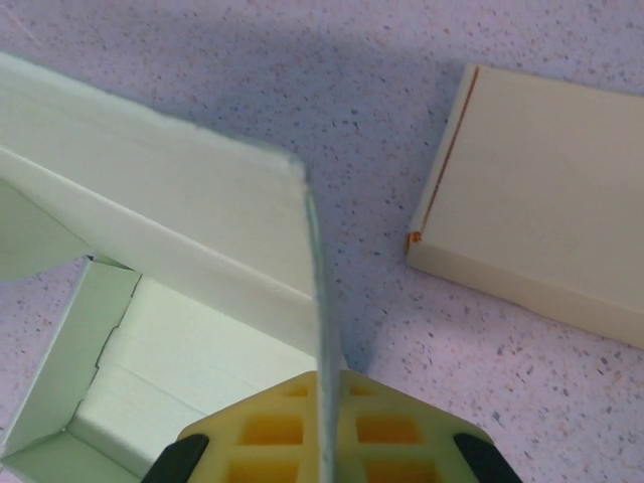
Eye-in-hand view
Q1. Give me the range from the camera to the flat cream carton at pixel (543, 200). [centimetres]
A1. 17.5 cm

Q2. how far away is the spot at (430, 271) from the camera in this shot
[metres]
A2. 0.206 m

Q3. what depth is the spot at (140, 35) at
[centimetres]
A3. 30.7 cm

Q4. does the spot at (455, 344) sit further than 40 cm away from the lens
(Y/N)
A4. N

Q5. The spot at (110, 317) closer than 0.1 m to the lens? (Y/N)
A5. N

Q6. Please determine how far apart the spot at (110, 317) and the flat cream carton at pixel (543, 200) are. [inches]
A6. 9.2 in

